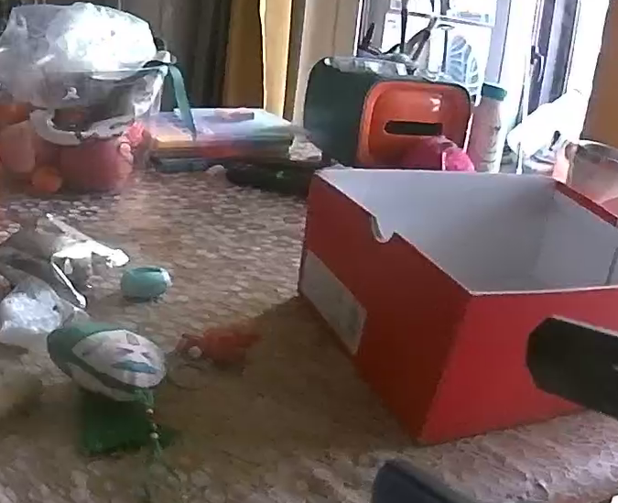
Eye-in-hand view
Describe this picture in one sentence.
An open red box sits on a cluttered, patterned tabletop with small trinkets to its left, a green and orange holder behind it, and dark gripper parts at the lower right.
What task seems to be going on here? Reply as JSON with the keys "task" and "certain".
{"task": "possibly picking up small items from the table and putting them in a box", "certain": false}
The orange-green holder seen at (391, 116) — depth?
About 0.846 metres
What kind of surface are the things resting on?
They are on a table with a patterned covering.
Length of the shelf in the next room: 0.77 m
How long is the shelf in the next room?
0.77 m
